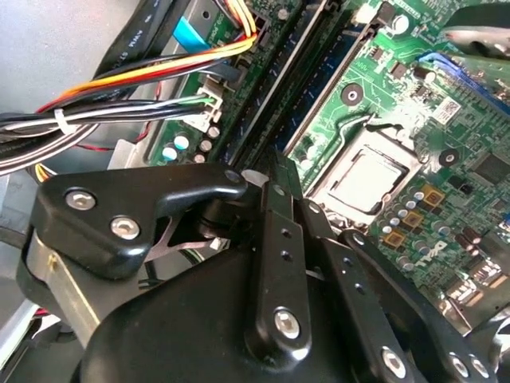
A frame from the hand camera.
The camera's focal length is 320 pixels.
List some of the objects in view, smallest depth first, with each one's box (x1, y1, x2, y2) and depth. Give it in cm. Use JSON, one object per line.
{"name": "black sleeved cable", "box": [95, 0, 189, 77], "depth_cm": 10.6}
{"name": "black sleeved cable", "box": [143, 0, 190, 58], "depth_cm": 11.1}
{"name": "multicolored wire bundle", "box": [0, 0, 257, 180], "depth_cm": 11.4}
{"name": "blue cable", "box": [174, 17, 210, 53], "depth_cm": 11.7}
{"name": "green circuit board", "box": [149, 0, 300, 166], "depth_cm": 14.6}
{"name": "blue cable", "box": [417, 52, 510, 116], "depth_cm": 15.0}
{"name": "green circuit board", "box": [288, 0, 510, 294], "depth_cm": 18.4}

